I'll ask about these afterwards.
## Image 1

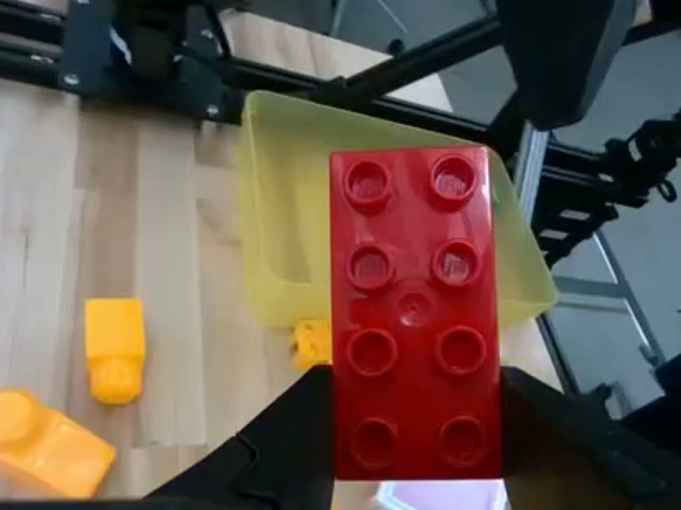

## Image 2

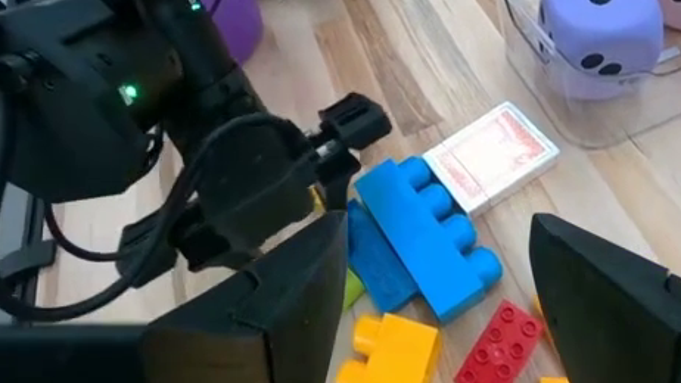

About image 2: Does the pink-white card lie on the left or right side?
right
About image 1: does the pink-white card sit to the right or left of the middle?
right
